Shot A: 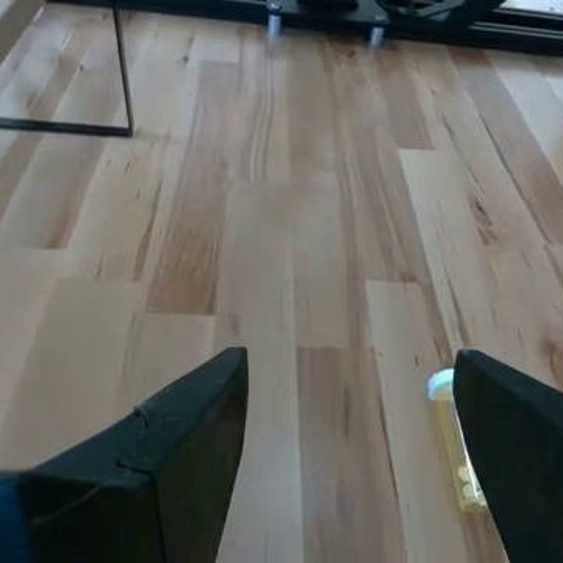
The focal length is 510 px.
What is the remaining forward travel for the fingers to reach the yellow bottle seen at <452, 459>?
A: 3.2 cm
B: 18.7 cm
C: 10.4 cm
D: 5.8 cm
C
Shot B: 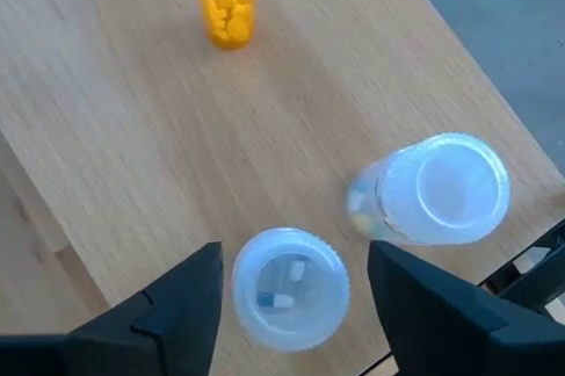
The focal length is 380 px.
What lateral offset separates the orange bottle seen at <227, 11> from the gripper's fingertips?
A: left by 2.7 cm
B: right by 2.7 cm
A
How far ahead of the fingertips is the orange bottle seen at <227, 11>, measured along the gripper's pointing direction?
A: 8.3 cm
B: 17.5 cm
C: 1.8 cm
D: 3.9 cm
A
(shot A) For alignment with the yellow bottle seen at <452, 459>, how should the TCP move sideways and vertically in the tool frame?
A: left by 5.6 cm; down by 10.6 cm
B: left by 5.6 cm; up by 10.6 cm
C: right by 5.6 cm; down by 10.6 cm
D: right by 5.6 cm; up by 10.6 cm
C
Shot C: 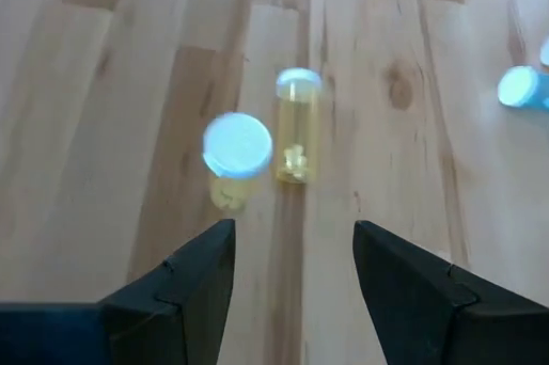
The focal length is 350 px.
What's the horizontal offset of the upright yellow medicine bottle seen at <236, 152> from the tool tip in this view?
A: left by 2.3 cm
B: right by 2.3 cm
A
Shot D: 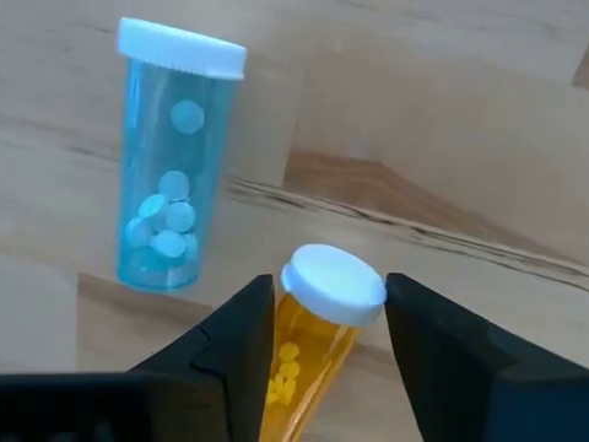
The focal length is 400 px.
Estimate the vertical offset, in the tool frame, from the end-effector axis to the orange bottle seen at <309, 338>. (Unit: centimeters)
Down by 1.3 cm
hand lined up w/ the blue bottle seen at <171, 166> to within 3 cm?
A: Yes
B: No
B
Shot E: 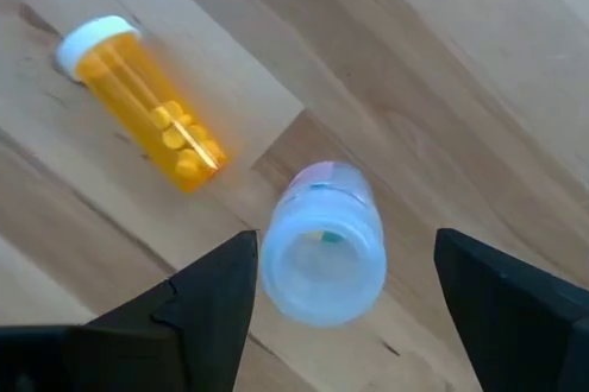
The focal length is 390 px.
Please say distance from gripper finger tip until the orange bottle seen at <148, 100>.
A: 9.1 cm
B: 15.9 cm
A
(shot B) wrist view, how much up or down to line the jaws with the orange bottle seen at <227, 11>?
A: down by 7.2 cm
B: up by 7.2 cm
B
